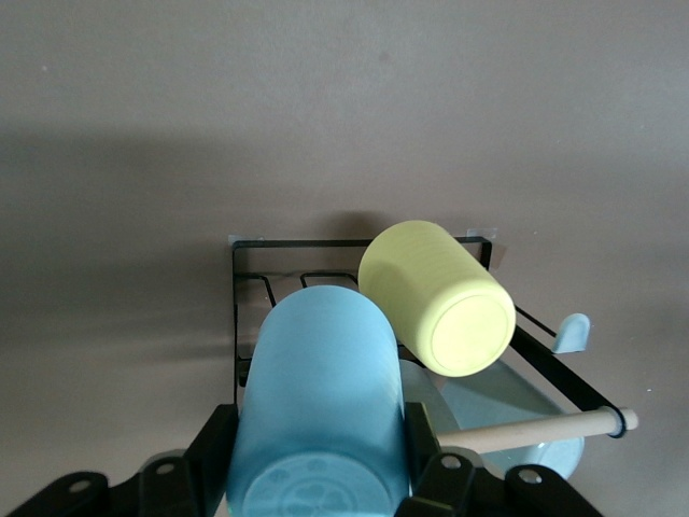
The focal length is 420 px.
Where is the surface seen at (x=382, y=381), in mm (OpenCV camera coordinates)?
(12, 42, 147)

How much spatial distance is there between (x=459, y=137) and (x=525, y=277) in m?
0.166

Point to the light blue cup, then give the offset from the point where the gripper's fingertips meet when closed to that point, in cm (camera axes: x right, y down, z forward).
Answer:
[322,409], offset (0.3, -1.8, -4.0)

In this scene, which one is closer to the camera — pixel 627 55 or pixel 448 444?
pixel 448 444

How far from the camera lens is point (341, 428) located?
0.393ft

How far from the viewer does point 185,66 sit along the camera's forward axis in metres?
0.284

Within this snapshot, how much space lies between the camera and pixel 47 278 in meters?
0.310

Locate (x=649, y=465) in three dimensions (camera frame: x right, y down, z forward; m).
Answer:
(0.442, 0.296, 0.606)

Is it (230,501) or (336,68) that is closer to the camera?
(230,501)

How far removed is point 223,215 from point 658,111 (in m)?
0.414

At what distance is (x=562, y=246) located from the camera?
42.3cm

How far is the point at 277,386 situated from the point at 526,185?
1.095 feet

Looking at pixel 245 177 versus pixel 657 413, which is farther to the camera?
pixel 657 413

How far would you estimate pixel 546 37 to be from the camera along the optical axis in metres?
0.342

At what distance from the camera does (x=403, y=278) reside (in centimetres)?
23.8

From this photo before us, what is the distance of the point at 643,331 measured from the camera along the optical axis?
0.499 meters

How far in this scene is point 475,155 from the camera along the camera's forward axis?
0.363 meters

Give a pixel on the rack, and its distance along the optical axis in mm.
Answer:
[250, 313], 360 mm

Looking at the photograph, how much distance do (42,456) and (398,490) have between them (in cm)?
37.9
